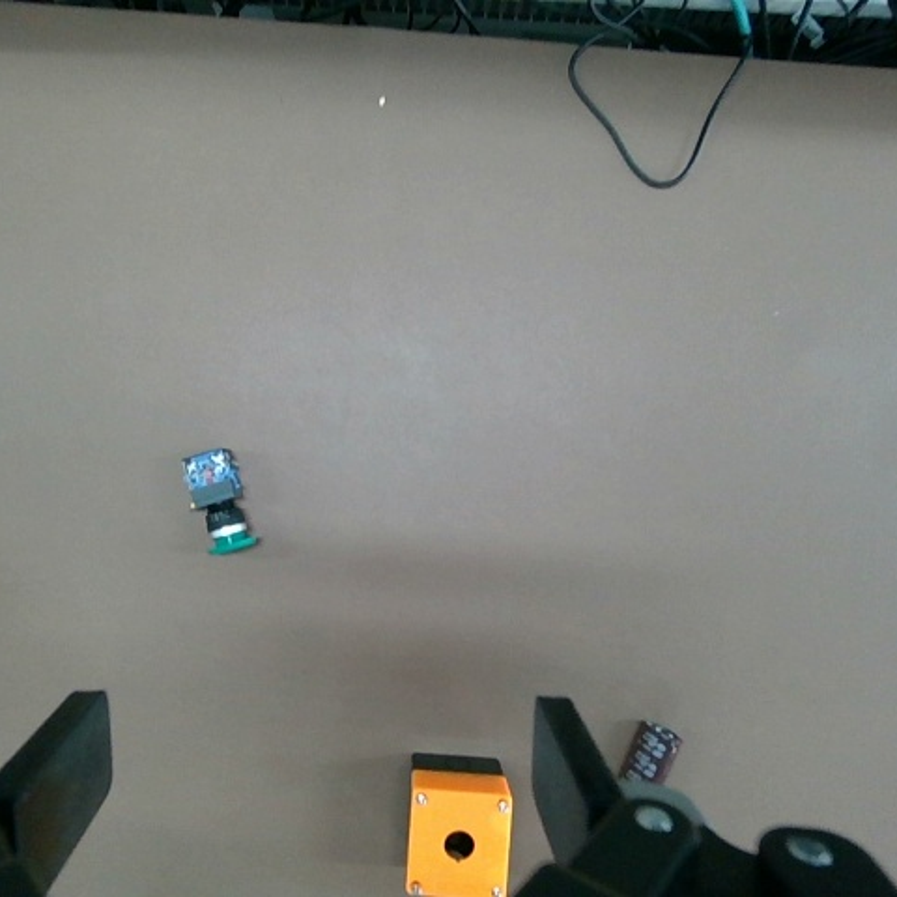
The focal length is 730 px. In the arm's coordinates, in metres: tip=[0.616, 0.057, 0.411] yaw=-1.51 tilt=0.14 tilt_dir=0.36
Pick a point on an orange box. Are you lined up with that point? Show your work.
Orange box: pixel (460, 798)
Where the gripper would land: (381, 537)
Offset right in the image ≈ 0.056 m
Offset up in the image ≈ -0.182 m
Image right, in the arm's axes = (cos(yaw), sin(yaw)) = (cos(-1.51), sin(-1.51)) = (0.061, -0.998)
Image up, in the arm's axes = (-sin(yaw), cos(yaw)) = (0.998, 0.061)
Move = offset right × image right + offset up × image up = 0.056 × (0.061, -0.998) + (-0.182) × (0.998, 0.061) = (-0.178, -0.067) m
New position = tip + move = (0.616, 0.057) + (-0.178, -0.067) = (0.438, -0.010) m
Length of the move = √((-0.178)² + (-0.067)²) = 0.190 m
Lined up (within 0.02 m)? 0.190 ≥ 0.02, so no
